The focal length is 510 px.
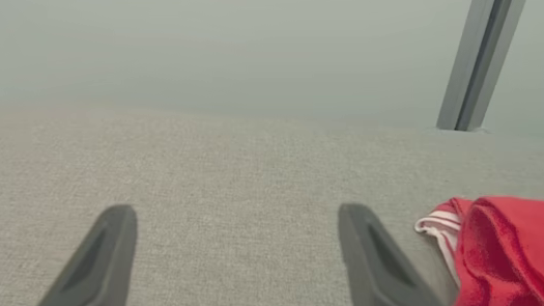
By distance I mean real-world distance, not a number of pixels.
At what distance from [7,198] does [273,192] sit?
166 mm

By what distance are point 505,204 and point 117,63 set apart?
562 millimetres

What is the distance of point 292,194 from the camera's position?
334 millimetres

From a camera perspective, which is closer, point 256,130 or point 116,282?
point 116,282

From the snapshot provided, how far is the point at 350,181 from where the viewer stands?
13.98 inches

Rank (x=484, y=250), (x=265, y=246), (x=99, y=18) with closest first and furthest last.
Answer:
(x=484, y=250), (x=265, y=246), (x=99, y=18)

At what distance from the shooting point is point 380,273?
0.281 feet

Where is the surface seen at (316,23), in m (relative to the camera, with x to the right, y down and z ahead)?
(0.056, -0.166, 0.662)

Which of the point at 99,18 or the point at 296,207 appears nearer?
the point at 296,207

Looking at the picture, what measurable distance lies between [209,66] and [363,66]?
20.6 centimetres

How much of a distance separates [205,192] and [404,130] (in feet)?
0.640

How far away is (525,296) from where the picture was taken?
0.713 ft

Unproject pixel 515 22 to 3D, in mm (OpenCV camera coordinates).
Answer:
(313, -169, 676)

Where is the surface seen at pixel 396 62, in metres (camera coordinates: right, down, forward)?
(0.163, -0.119, 0.690)

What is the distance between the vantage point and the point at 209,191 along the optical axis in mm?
330

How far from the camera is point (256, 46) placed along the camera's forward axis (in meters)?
0.676

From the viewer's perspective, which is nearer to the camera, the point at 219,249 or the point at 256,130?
the point at 219,249

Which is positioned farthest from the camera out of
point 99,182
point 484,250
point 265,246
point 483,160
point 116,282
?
point 483,160

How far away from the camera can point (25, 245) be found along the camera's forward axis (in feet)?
0.894

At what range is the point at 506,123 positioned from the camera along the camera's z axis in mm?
746

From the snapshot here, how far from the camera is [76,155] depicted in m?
0.364

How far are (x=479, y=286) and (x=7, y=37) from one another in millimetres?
658

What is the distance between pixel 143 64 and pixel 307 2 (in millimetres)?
233
